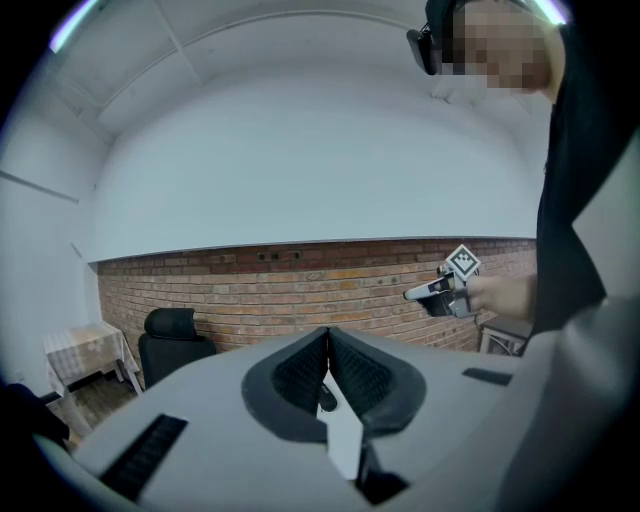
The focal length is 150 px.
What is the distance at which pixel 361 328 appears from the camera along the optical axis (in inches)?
30.79

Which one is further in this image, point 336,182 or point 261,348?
point 336,182

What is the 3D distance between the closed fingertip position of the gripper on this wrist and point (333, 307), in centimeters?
71.5

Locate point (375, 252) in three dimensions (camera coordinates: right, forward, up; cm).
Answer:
(30.1, 81.8, 1.6)

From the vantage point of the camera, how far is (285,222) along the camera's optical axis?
26.03 inches

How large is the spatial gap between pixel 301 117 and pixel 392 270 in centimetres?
105.5

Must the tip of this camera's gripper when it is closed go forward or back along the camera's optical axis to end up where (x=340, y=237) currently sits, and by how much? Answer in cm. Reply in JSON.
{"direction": "forward", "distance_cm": 56.0}

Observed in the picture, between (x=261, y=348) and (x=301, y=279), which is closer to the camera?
(x=261, y=348)

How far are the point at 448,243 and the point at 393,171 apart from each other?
0.618m

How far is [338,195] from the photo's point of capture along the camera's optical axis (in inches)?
26.86

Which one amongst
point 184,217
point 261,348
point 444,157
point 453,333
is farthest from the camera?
point 453,333

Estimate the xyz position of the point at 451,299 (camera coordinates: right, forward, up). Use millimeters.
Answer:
(311, 288, -106)

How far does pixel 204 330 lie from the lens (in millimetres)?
732

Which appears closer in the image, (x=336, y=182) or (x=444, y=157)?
(x=336, y=182)

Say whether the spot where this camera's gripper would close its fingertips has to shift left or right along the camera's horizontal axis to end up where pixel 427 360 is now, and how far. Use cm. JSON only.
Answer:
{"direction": "right", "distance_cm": 4.3}

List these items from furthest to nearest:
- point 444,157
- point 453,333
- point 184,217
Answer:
point 453,333, point 444,157, point 184,217

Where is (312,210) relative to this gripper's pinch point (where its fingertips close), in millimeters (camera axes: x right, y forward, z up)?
(-50, 561, 258)

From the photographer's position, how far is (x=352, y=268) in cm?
80.6

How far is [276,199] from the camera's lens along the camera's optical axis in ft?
2.188

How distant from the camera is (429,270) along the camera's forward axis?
2.711 feet

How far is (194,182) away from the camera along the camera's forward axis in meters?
0.652

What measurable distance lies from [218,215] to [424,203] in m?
1.072

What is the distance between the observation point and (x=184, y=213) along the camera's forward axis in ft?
2.092

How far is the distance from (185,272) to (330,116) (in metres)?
1.309

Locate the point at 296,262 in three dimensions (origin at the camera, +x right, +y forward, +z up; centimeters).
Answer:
(-13.4, 79.4, -3.9)

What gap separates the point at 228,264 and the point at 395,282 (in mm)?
958

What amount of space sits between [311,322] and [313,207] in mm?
593
